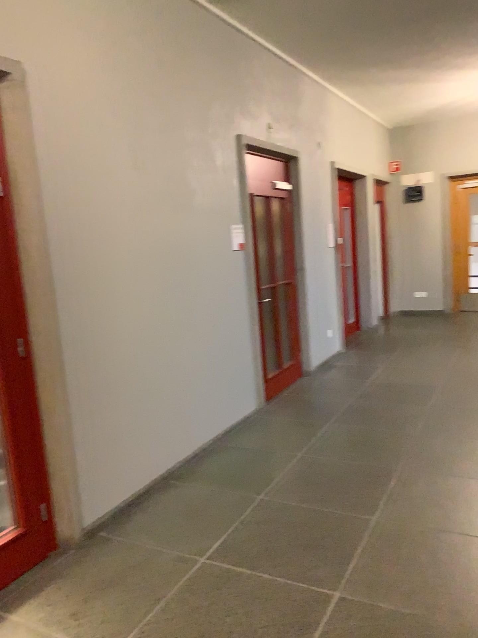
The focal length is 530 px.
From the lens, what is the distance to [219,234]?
4.39 m

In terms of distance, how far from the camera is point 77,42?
2.92m

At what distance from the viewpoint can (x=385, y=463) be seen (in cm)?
352

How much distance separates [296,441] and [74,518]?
180 cm

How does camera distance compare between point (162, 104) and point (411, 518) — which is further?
point (162, 104)

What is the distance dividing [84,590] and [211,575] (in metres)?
0.58

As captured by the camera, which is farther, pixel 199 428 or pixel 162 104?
pixel 199 428

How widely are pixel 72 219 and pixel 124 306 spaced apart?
2.13ft

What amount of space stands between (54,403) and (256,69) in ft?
12.3

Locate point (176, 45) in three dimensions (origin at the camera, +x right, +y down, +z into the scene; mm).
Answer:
(-441, -1924, 3811)

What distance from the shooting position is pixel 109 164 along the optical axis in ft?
10.4

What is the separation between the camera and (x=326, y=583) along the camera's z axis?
235 centimetres

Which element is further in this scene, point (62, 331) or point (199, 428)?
point (199, 428)

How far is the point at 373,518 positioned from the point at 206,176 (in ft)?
9.00

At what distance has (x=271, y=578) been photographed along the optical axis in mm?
2408

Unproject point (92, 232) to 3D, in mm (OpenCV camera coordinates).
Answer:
(-838, -460, 3037)

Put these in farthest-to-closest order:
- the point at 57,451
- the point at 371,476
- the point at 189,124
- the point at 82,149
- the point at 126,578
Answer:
the point at 189,124 → the point at 371,476 → the point at 82,149 → the point at 57,451 → the point at 126,578

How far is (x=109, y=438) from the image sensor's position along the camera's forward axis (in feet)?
10.3

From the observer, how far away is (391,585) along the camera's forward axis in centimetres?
231

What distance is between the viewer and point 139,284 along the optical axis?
11.2 feet

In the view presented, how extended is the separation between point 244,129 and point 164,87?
124 centimetres

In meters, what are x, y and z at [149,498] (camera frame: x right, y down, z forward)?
(-0.55, 1.15, 3.26)

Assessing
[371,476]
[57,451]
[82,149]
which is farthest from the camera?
[371,476]
